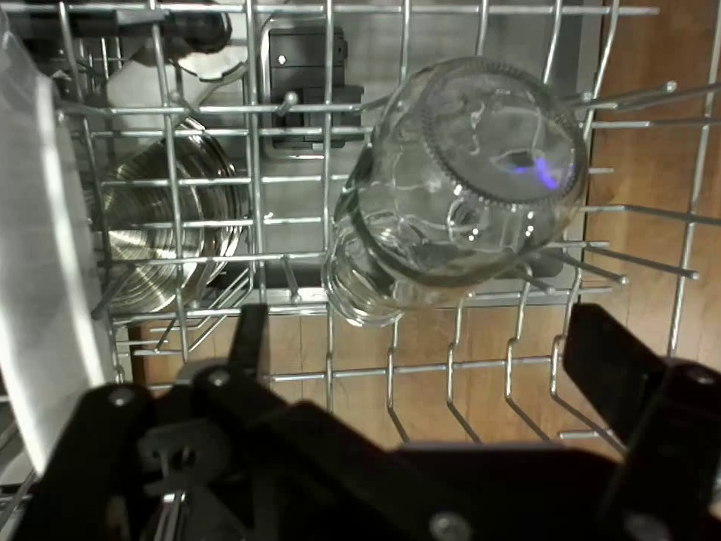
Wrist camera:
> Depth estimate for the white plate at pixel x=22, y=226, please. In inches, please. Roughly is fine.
Approx. 5in
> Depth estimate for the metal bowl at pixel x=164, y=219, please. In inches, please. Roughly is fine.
Approx. 13in
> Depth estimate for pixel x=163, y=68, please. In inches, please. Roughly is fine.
Approx. 11in
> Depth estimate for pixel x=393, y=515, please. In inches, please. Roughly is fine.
Approx. 3in
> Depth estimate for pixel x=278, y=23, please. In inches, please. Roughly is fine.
Approx. 12in
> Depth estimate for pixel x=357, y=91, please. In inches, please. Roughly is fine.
Approx. 13in
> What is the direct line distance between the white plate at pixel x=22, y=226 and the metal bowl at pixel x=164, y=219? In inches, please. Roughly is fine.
Approx. 8in
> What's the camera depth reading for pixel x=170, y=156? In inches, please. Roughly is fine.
Approx. 11in
